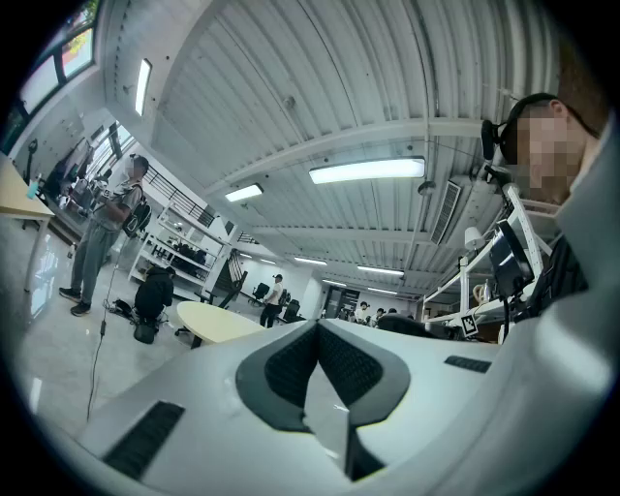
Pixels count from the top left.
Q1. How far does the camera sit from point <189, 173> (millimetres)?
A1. 2808 millimetres or so.

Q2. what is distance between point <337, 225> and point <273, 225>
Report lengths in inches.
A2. Estimated: 76.9 inches.

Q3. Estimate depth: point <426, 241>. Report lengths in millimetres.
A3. Its depth is about 2187 millimetres.

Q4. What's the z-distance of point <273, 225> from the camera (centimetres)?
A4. It's about 409.6 centimetres away.

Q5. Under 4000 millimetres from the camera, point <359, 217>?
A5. yes

